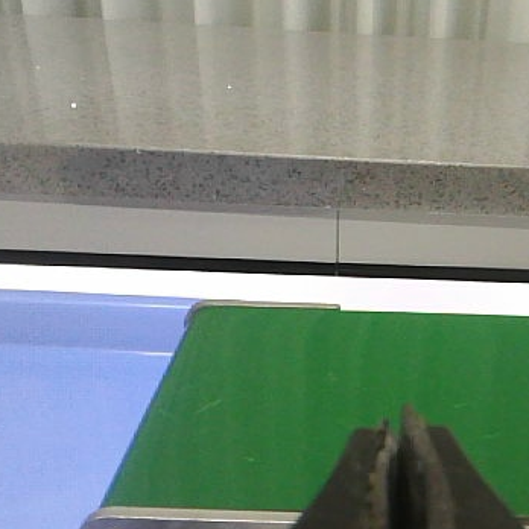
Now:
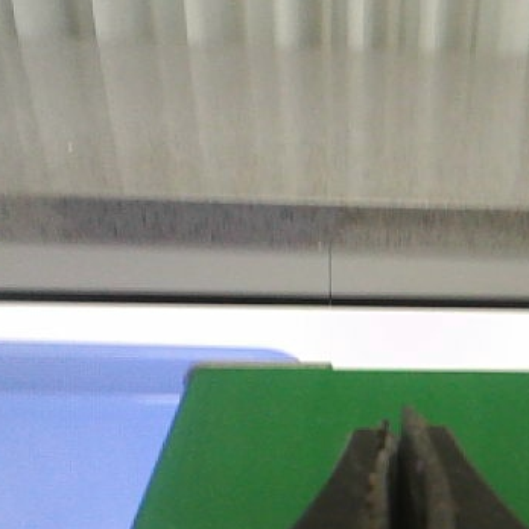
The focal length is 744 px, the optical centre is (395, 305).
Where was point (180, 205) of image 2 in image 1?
[184, 161]
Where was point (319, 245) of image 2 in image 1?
[328, 206]
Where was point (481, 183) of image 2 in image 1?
[492, 147]
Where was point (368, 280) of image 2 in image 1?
[375, 245]
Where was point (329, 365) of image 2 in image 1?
[336, 306]
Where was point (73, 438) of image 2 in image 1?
[68, 385]
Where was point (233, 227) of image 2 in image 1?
[238, 185]
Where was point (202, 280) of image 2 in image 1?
[205, 241]
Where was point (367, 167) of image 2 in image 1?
[376, 131]
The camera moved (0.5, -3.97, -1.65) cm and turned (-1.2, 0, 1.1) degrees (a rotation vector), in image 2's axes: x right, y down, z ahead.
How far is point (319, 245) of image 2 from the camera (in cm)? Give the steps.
Same point in image 1: (328, 206)
Lens distortion: small
With the camera's turn undone = (328, 206) rotated by (1.2, 0, -1.1) degrees = (326, 191)
Disparity in y = 191 − 245 = -54 px
Pixels from centre = 191 − 305 = -114 px
Depth = (focal length × move down − pixels from centre × move ahead) / disparity = (744 × (-3.97) − (-114) × (-1.65)) / (-54) = (-2953.68 − 188.1) / (-54) = -3141.78 / (-54) = 58.2 cm
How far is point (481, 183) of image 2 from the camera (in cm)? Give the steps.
Same point in image 1: (492, 147)
Lens distortion: small
With the camera's turn undone = (492, 147) rotated by (1.2, 0, -1.1) degrees = (489, 129)
Disparity in y = 129 − 183 = -54 px
Pixels from centre = 129 − 305 = -176 px
Depth = (focal length × move down − pixels from centre × move ahead) / disparity = (744 × (-3.97) − (-176) × (-1.65)) / (-54) = (-2953.68 − 290.4) / (-54) = -3244.08 / (-54) = 60.1 cm
